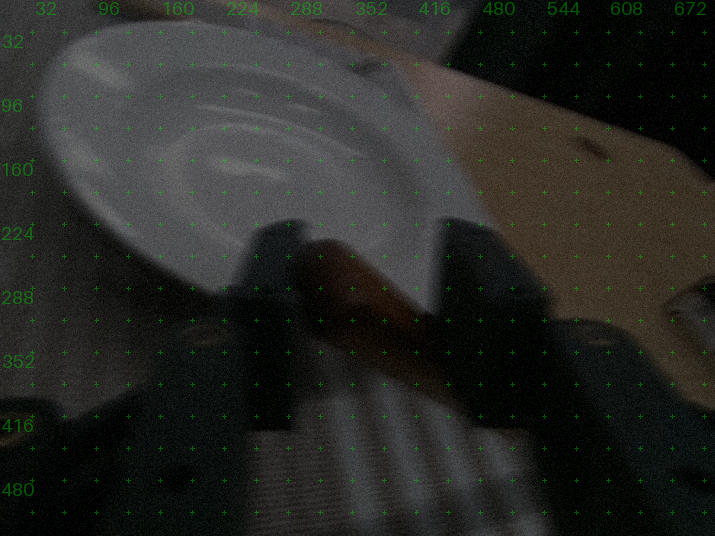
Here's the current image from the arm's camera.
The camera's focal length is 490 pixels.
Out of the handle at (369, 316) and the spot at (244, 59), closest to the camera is the handle at (369, 316).
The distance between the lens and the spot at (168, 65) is 9.5 inches.
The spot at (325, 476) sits 6.6 inches from the camera.
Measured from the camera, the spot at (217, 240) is 8.2 inches away.
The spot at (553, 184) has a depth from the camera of 17.1 inches.
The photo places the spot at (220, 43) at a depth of 10.7 inches.
